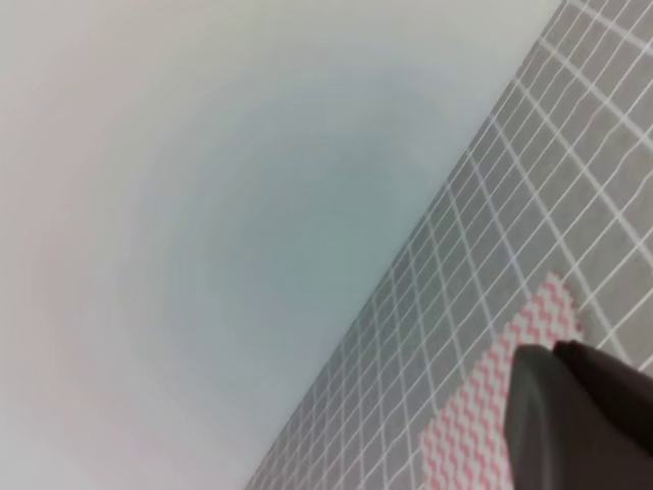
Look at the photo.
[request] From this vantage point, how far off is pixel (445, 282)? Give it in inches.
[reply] 27
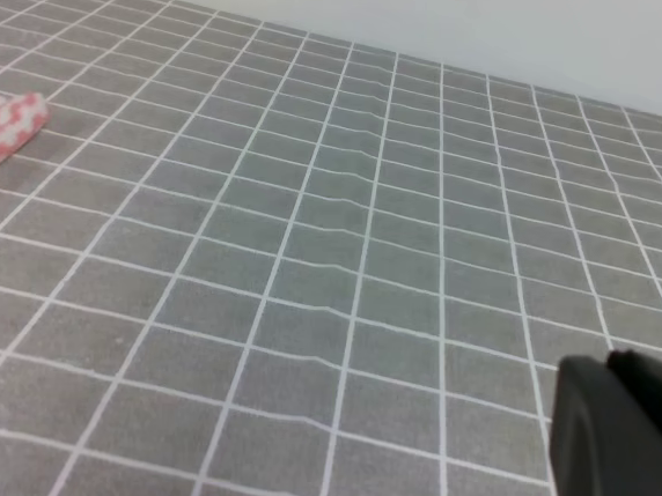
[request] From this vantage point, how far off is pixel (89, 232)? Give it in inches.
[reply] 15
